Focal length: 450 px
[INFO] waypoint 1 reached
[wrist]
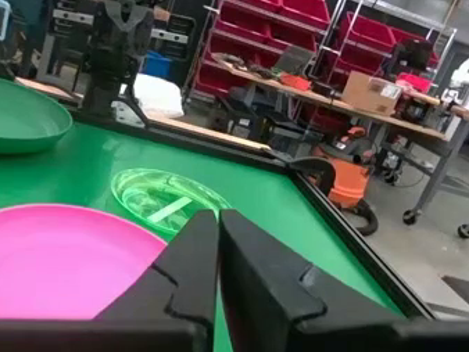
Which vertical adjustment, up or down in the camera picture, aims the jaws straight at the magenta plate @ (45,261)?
down
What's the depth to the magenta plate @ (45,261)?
roughly 370 mm
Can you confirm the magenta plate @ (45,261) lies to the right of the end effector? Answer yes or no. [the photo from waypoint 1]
no
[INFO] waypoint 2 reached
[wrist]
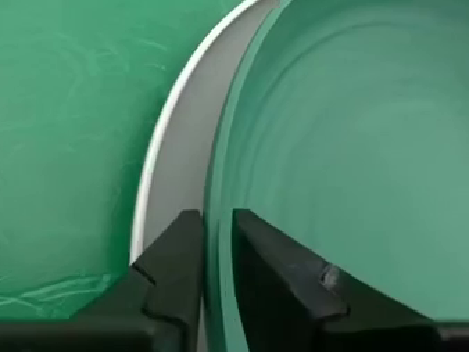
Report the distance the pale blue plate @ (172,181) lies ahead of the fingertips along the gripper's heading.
roughly 32 mm
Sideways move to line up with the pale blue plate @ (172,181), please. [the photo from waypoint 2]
left by 10 mm
